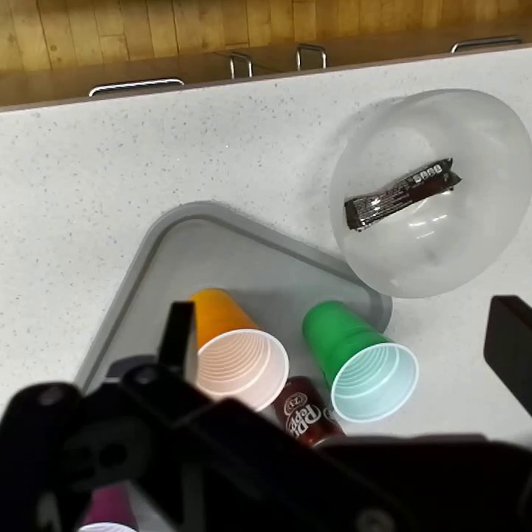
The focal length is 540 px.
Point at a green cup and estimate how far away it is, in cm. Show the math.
Location: (365, 381)
Edge pixels: (341, 303), (388, 415)
Span in pixels = √((388 - 341)² + (415 - 303)²) = 121 px
Actual span ≈ 12.5 cm
Depth = focal length · actual span / span in pixels = 540 · 12.5 / 121 = 55.8 cm
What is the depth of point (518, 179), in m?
0.539
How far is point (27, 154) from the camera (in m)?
0.465
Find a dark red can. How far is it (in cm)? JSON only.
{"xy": [306, 420], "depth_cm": 57.2}
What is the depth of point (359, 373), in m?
0.560
